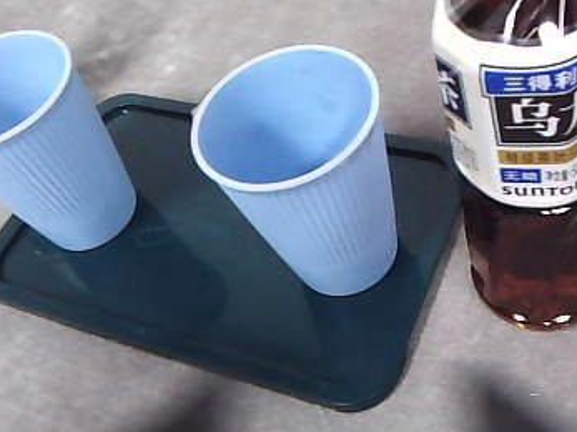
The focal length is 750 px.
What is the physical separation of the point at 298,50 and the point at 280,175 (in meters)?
0.063

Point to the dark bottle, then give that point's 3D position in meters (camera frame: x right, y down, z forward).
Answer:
(531, 128), at (0.078, -0.028, 0.236)

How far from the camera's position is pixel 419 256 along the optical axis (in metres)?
0.378

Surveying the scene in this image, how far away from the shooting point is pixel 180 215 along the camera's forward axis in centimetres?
43.5

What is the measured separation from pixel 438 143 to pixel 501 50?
196 mm

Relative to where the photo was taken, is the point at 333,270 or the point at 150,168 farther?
the point at 150,168

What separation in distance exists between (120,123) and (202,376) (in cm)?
19.3

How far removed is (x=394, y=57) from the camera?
1.541 feet

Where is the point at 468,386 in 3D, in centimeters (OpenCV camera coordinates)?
(8.2, 7.8, 33.9)

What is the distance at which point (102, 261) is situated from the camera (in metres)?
0.431

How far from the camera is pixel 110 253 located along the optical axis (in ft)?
1.419

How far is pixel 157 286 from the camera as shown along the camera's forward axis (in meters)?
0.410

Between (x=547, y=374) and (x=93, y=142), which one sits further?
(x=93, y=142)

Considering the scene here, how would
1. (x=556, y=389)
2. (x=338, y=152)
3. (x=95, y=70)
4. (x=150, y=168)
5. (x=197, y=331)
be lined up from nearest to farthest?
(x=556, y=389), (x=338, y=152), (x=197, y=331), (x=150, y=168), (x=95, y=70)

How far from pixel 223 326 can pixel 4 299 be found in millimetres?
131

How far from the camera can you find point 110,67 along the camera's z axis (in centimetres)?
53.4

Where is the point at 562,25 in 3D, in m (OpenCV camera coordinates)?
(0.080, -0.056, 0.213)

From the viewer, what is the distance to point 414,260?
0.378m
